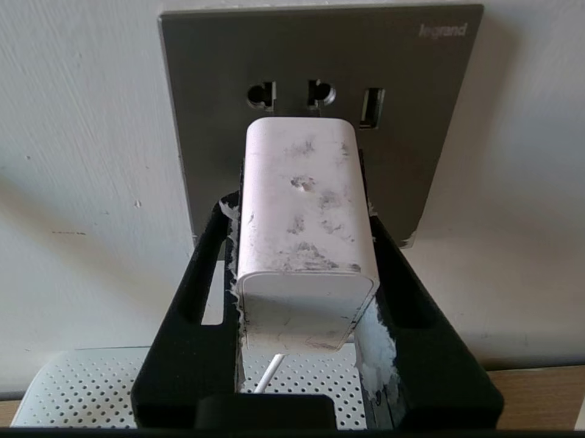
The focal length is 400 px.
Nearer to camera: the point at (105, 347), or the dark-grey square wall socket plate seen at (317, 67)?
dark-grey square wall socket plate seen at (317, 67)
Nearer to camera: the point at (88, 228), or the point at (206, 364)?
point at (206, 364)
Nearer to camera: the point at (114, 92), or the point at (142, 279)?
point at (114, 92)
